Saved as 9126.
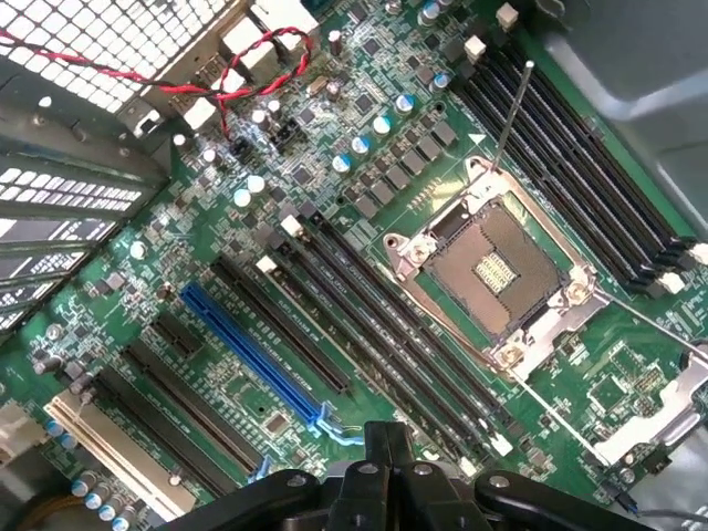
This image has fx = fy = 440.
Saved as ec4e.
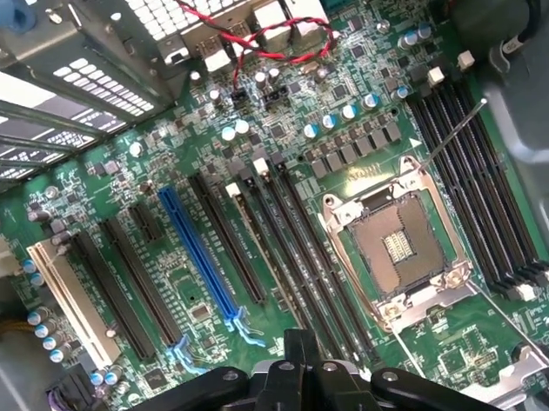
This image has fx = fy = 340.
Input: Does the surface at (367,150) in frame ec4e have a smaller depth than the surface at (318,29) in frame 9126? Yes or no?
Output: No
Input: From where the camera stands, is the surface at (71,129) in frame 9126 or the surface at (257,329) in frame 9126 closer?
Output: The surface at (71,129) in frame 9126
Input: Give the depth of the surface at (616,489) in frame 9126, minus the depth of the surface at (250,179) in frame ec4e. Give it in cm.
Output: 3.4 cm
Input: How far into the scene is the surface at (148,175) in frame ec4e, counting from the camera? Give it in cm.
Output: Roughly 21.6 cm
